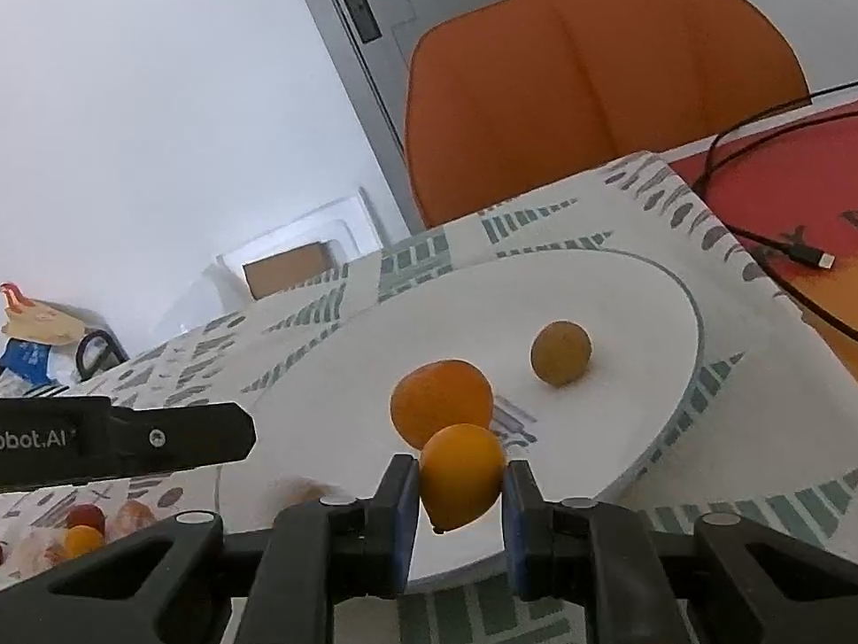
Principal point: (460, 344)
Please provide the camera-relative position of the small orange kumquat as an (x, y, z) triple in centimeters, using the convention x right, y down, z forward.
[-0.1, 3.1, 12.8]
